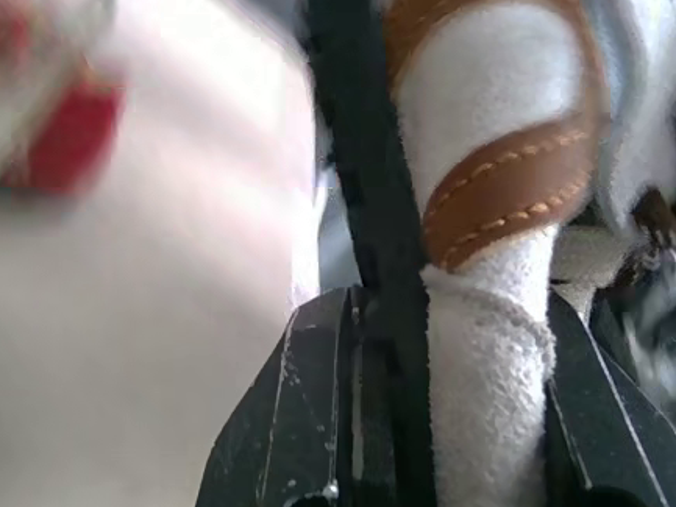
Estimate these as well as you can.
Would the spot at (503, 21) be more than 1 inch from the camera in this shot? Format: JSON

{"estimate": true}

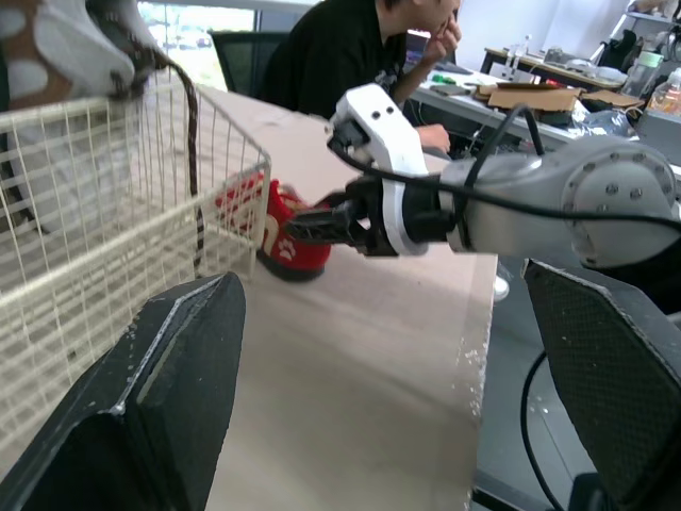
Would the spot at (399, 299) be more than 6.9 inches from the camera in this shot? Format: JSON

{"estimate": true}

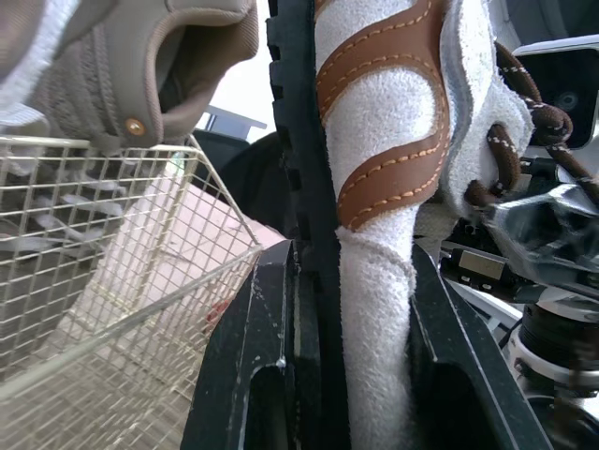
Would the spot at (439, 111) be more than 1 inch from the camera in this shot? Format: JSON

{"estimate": true}

